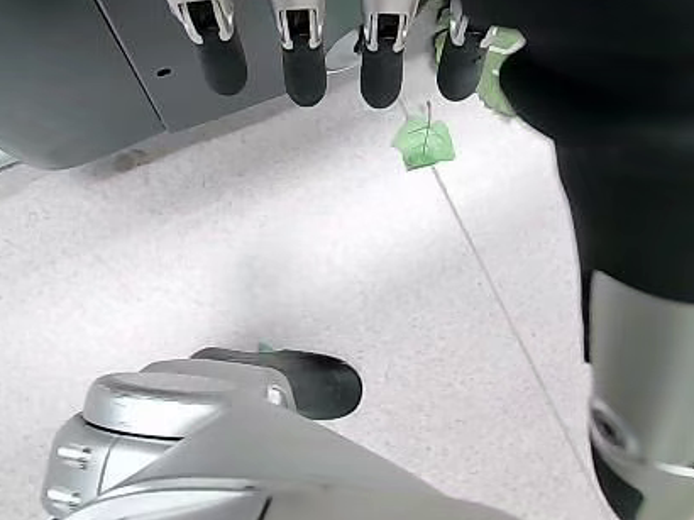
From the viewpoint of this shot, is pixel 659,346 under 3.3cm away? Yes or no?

no

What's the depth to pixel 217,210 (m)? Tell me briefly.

Pixel 217,210 is at a depth of 0.621m.

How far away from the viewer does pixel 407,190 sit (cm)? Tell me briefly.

The estimated depth of pixel 407,190 from the camera is 65.9cm.

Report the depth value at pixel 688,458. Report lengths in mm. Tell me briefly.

Relative to the camera, pixel 688,458 sits at a depth of 73mm.

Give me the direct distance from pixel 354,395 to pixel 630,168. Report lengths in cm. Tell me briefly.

The actual distance between pixel 354,395 and pixel 630,168 is close to 56.3cm.

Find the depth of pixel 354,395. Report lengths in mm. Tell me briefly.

Pixel 354,395 is at a depth of 594mm.

